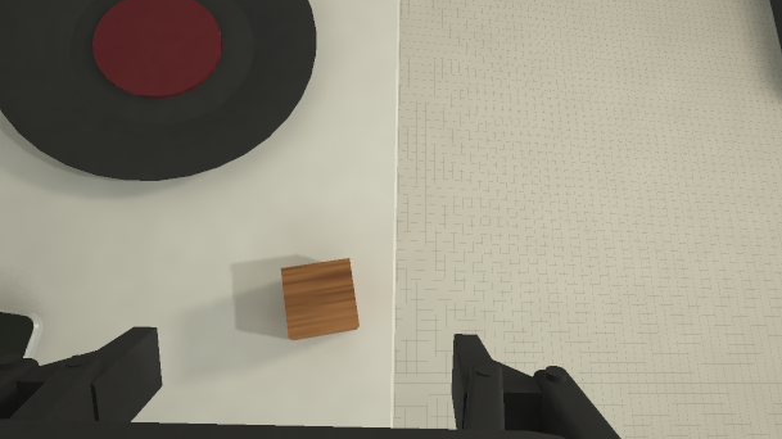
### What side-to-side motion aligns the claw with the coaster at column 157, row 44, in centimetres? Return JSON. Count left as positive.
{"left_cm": 16.0}

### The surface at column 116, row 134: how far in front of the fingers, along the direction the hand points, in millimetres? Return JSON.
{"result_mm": 226}

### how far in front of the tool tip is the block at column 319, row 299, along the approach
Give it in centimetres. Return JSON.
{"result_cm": 16.2}

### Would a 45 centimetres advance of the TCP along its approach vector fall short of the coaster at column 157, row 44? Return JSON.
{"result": false}

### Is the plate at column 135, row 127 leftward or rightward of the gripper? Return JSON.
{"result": "left"}

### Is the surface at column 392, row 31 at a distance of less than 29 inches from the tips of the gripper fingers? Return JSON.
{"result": true}

